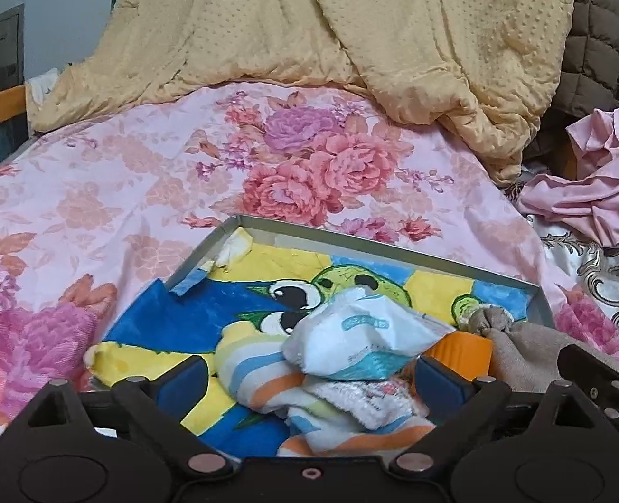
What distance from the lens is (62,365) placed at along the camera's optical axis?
0.20 meters

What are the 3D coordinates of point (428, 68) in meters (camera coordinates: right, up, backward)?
(0.224, 0.352, -0.587)

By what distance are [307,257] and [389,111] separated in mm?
359

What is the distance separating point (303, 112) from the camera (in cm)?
58.9

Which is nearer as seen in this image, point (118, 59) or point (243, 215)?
point (243, 215)

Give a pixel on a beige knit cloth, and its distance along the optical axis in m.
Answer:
[530, 352], 0.219 m

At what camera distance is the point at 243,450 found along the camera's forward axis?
0.20 m

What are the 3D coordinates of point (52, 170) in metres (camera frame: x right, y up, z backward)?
(-0.320, 0.107, -0.351)

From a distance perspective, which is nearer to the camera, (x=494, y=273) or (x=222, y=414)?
(x=222, y=414)

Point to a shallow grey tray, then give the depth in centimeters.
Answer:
(395, 251), 36.6 centimeters

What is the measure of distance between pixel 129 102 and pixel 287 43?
0.33 m

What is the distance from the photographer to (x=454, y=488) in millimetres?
47

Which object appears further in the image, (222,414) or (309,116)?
(309,116)

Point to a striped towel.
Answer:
[328,409]

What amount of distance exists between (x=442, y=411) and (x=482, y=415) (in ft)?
0.15

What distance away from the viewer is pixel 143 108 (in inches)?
22.34

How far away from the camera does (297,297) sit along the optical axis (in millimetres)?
335

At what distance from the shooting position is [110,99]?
561mm

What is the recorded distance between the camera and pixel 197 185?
17.17 inches

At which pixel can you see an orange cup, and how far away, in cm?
(459, 352), 17.2 cm

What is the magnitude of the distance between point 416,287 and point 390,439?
0.705 feet
